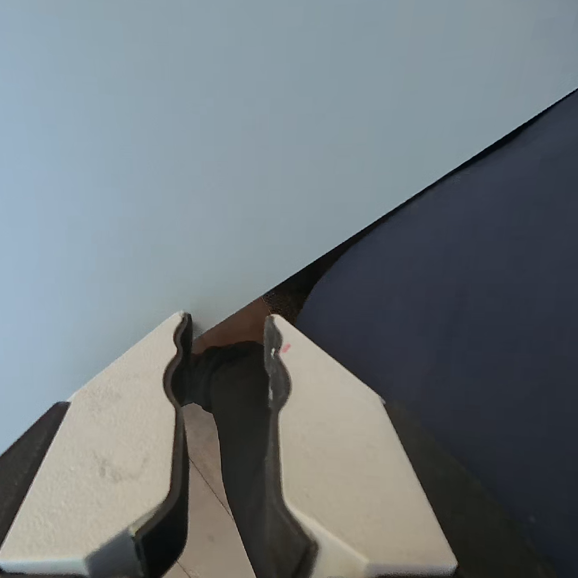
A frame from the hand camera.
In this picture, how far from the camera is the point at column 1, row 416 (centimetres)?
12.7 centimetres

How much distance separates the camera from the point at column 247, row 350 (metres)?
0.205 metres

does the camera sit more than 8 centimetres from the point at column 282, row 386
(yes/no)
yes

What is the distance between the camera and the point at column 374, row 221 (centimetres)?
19.2 centimetres

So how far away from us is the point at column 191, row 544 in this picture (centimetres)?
91.6 centimetres

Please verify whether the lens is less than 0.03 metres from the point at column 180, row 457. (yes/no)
no

